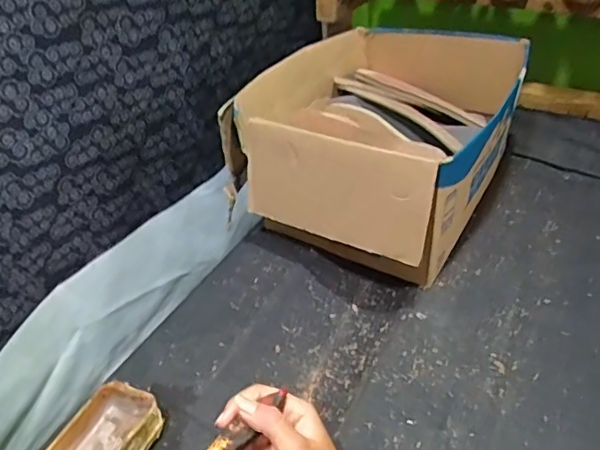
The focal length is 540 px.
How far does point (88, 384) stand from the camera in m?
0.820

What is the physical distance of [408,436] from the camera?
1.617 feet

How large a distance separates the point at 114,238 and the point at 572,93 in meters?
0.824

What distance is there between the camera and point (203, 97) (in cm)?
85.0

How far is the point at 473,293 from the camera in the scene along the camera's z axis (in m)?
0.624

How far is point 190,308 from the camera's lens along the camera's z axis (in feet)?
2.054

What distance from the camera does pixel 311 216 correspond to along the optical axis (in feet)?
2.041

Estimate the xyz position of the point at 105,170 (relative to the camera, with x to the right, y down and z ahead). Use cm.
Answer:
(-26.7, -7.5, 73.9)

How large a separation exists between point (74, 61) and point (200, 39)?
0.731 feet

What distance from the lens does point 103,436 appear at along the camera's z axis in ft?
1.643

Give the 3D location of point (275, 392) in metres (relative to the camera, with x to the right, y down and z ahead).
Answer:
(-0.018, 0.122, 0.394)

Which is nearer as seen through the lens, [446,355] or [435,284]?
[446,355]

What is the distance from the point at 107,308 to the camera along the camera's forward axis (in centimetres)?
83.3

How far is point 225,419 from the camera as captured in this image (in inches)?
15.05

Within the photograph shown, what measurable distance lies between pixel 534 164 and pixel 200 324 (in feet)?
1.817

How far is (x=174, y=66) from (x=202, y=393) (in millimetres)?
475

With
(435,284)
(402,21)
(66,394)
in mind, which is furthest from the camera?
(402,21)

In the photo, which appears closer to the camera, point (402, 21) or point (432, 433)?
point (432, 433)

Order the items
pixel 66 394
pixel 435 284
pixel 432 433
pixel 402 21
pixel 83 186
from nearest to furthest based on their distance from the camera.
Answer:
pixel 432 433, pixel 435 284, pixel 83 186, pixel 66 394, pixel 402 21

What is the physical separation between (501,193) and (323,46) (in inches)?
13.53

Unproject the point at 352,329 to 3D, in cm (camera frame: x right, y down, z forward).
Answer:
(6.2, 12.3, 63.5)

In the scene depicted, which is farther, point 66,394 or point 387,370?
point 66,394

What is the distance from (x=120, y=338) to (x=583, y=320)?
669mm
